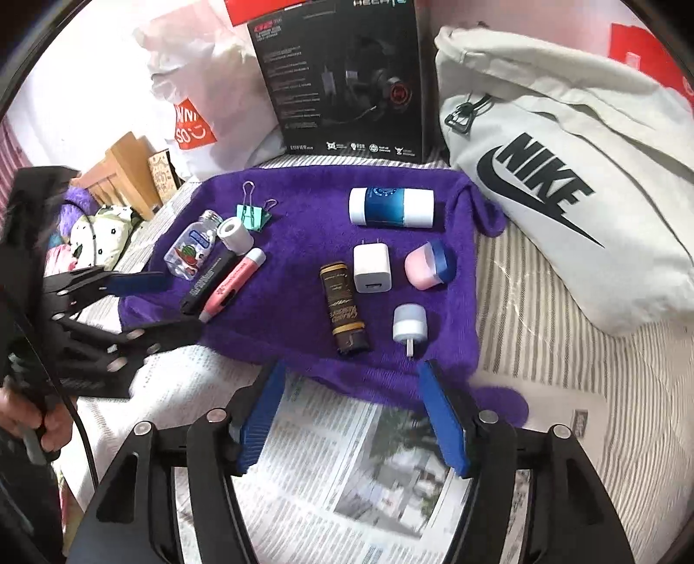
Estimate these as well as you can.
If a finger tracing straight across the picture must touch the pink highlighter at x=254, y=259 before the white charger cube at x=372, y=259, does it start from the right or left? left
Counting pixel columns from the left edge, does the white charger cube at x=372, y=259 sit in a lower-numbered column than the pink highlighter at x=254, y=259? no
